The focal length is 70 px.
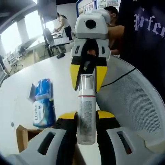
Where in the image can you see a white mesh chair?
(136, 99)

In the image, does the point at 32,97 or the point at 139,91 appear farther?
the point at 32,97

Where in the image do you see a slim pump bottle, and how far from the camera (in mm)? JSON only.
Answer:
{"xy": [86, 113], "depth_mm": 99}

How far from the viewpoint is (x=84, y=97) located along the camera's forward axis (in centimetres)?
10.9

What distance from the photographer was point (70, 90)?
418 millimetres

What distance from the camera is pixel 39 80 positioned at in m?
0.509

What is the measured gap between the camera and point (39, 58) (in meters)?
2.242

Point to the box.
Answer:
[22,137]

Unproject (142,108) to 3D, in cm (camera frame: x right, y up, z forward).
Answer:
(19.9, -8.9, 17.2)

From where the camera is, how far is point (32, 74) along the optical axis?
22.87 inches

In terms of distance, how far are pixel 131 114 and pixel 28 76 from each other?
803 mm

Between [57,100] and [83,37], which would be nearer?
[83,37]

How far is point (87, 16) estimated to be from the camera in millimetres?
103

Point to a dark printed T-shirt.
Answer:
[164, 41]

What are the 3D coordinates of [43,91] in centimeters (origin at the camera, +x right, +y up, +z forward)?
(-21.4, -5.3, 35.7)

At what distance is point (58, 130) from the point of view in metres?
0.060

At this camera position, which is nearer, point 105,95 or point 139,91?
point 139,91

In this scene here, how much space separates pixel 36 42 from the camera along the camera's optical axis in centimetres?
175.9

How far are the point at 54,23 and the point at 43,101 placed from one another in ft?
15.696

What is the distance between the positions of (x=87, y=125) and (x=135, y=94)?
0.213 m

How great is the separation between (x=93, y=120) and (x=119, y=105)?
0.232 meters
